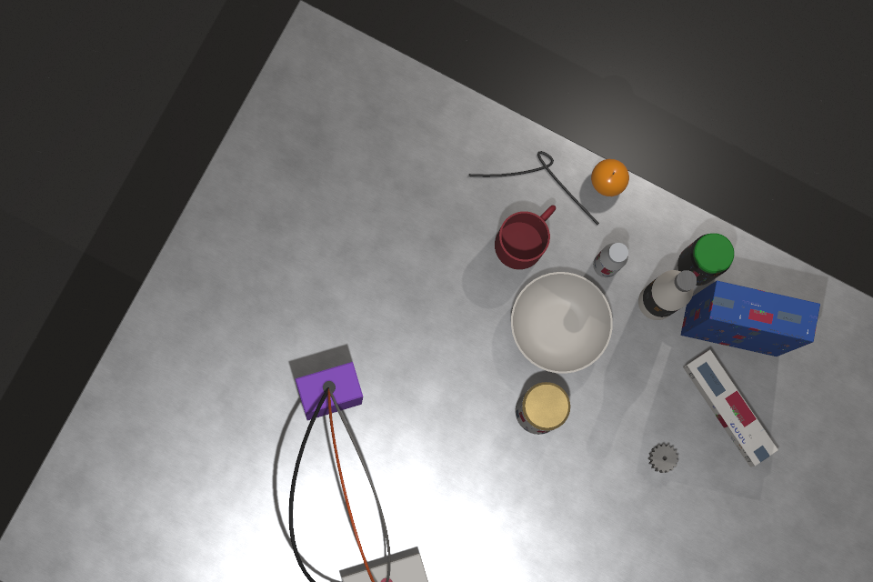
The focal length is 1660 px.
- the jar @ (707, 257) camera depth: 2.56 m
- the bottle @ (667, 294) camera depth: 2.51 m
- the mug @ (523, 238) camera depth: 2.67 m
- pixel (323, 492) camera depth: 2.60 m
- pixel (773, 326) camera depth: 2.46 m
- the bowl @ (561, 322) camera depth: 2.65 m
